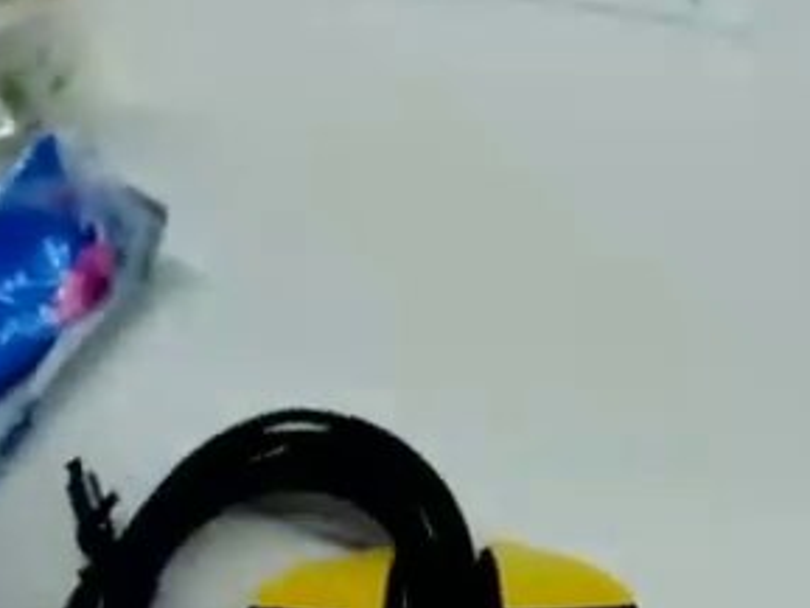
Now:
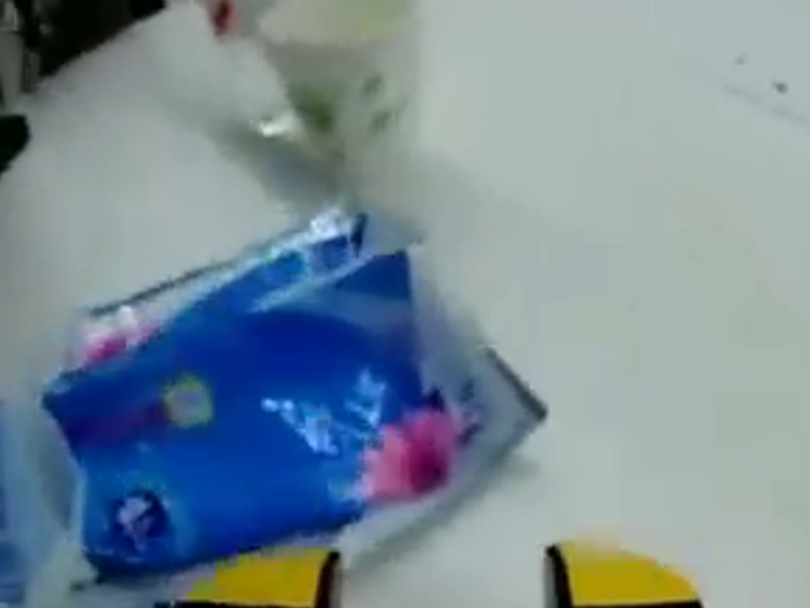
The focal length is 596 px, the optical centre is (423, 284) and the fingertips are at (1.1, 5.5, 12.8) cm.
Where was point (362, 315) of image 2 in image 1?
[36, 197]
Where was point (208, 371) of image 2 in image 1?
out of view
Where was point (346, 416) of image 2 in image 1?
[37, 274]
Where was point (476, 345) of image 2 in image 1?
[118, 188]
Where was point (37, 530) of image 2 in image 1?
out of view
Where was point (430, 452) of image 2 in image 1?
[97, 275]
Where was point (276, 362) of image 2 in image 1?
out of view
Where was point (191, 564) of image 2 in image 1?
out of view
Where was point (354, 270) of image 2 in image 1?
[25, 166]
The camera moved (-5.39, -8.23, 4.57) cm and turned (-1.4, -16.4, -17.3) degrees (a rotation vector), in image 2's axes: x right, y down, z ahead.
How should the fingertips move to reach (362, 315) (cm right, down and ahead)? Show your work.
Match in image 1: (36, 197)
Lens distortion: too large to triangulate
Depth ≈ 17.6 cm
Right of the camera = (x − centre x) × depth ÷ focal length = (362 − 423) × 17.6 ÷ 596 = -1.8 cm
Down from the camera = (y − centre y) × depth ÷ focal length = (315 − 284) × 17.6 ÷ 596 = 0.9 cm
Offset = (right, down, depth) − fingertips = (-1.8, 0.9, 17.6) − (1.1, 5.5, 12.8) = (-2.9, -4.6, 4.8) cm
Would the fingertips close on that exact spot? no
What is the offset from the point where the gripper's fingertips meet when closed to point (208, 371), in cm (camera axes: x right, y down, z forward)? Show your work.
Match in image 1: out of view, so can't triangulate
Depth ≈ 17.7 cm
Right of the camera ≈ -6.7 cm
Down from the camera ≈ 2.7 cm
Offset = (right, down, depth) − fingertips = (-6.7, 2.7, 17.7) − (1.1, 5.5, 12.8) = (-7.8, -2.8, 4.9) cm
Would the fingertips close on that exact spot? no
